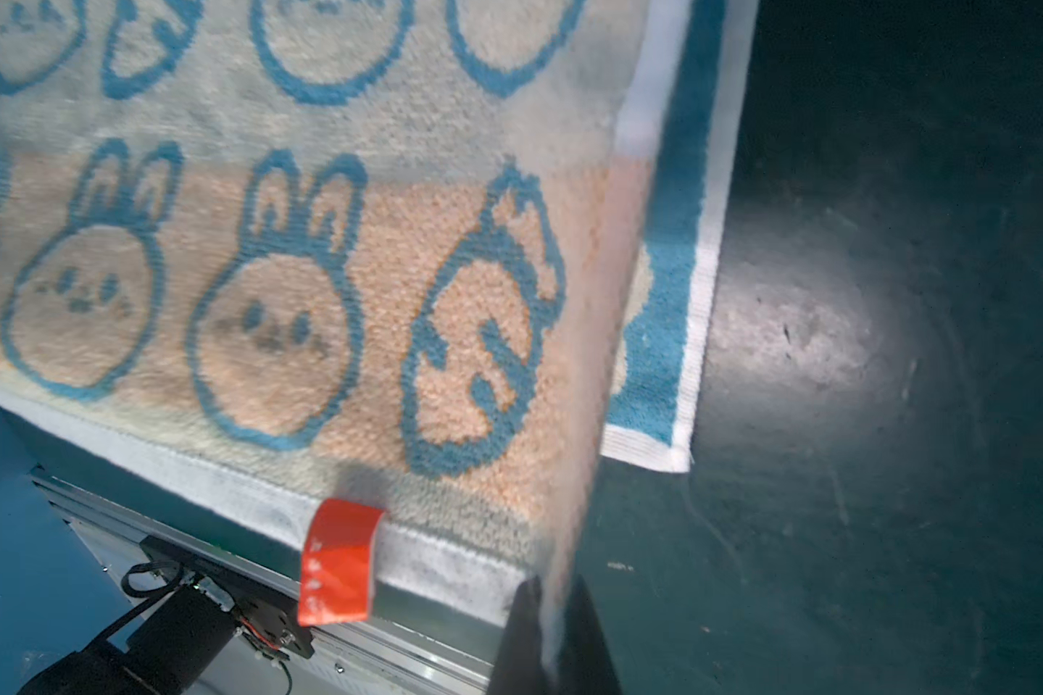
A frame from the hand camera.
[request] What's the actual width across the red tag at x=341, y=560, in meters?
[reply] around 0.017 meters
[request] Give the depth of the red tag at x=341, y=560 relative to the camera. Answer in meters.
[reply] around 0.106 meters
